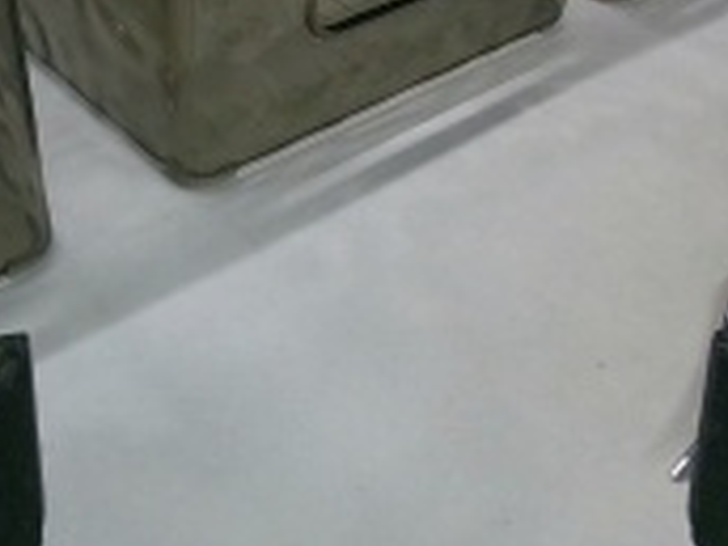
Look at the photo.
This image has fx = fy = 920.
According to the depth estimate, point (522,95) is 273 millimetres from the camera.
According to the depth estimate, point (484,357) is 198 millimetres from the camera.
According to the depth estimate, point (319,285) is 208 millimetres from the camera.
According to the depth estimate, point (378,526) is 164 millimetres from the camera.
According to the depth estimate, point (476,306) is 208 millimetres from the camera.
